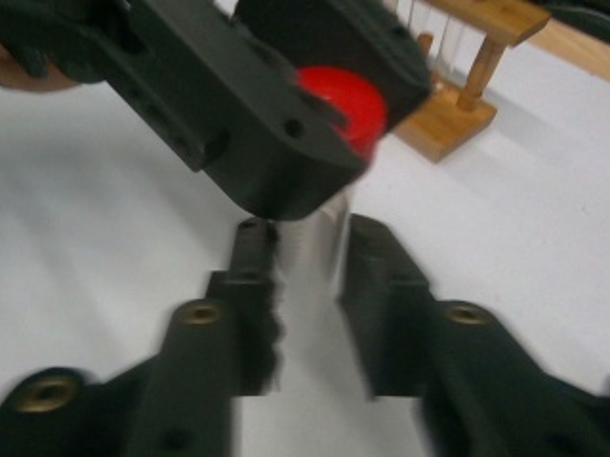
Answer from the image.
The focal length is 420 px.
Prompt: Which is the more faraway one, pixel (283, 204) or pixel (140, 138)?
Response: Pixel (140, 138).

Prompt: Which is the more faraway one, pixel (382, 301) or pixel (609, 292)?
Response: Pixel (609, 292).

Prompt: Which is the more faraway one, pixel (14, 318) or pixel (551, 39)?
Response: Pixel (551, 39).

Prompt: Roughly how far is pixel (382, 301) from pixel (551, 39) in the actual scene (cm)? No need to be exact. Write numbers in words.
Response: Forty-eight centimetres.

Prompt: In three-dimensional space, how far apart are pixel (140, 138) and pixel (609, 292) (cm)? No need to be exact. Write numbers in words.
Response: Thirty-two centimetres.

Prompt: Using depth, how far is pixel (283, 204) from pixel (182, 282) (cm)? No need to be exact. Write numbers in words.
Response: Eighteen centimetres.

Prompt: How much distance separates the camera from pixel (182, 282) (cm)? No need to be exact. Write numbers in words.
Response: Twenty-three centimetres.

